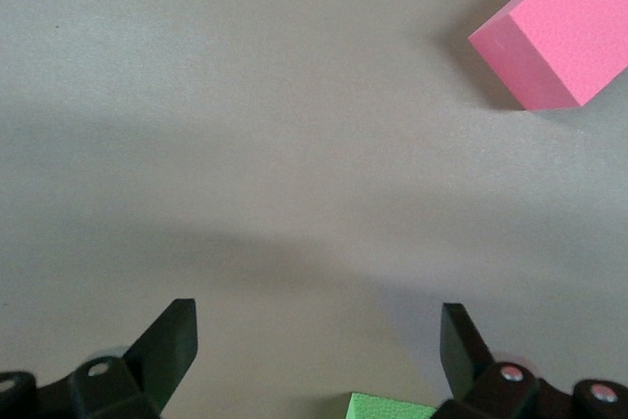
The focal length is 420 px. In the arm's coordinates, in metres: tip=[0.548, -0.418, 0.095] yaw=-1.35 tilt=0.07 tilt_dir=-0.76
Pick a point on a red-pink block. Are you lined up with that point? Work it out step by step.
Red-pink block: at (584, 20)
Going straight down, the gripper lands at: (320, 256)
Offset right in the picture ≈ 0.127 m
Offset up in the picture ≈ 0.127 m
Picture right, in the arm's axes = (cos(yaw), sin(yaw)) = (cos(-1.35), sin(-1.35)) = (0.219, -0.976)
Picture up, in the arm's axes = (-sin(yaw), cos(yaw)) = (0.976, 0.219)
Move = offset right × picture right + offset up × picture up = 0.127 × (0.219, -0.976) + 0.127 × (0.976, 0.219) = (0.152, -0.096) m
Target = tip + move = (0.548, -0.418) + (0.152, -0.096) = (0.700, -0.514) m
Distance to move = √(0.152² + (-0.096)²) = 0.180 m
Lined up (within 0.02 m)? 0.180 ≥ 0.02, so no
